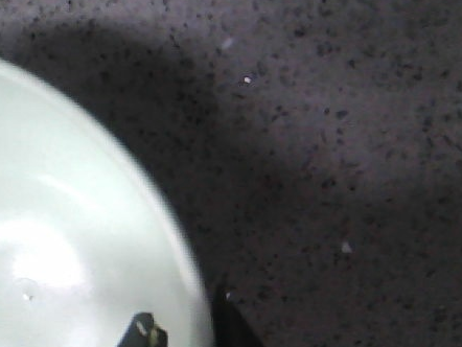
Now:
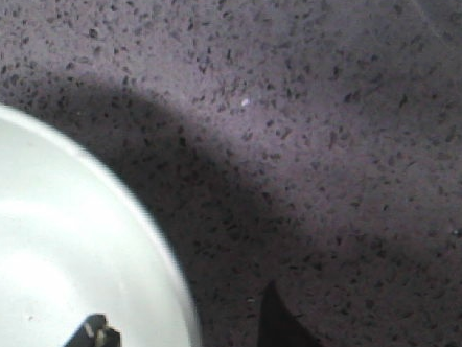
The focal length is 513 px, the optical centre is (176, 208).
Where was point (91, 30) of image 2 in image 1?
out of view
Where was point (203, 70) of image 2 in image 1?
out of view
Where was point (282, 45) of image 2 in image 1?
out of view
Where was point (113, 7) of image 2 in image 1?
out of view
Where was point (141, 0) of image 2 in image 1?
out of view
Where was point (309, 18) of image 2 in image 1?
out of view
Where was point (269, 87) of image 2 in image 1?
out of view
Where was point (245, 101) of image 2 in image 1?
out of view
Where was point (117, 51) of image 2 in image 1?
out of view
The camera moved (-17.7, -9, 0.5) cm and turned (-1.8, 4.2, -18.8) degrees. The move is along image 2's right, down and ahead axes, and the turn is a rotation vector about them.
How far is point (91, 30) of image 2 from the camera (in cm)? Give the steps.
In image 1: out of view, so can't triangulate
Depth ≈ 16.5 cm
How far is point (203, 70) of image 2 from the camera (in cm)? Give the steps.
In image 1: out of view, so can't triangulate
Depth ≈ 16.0 cm
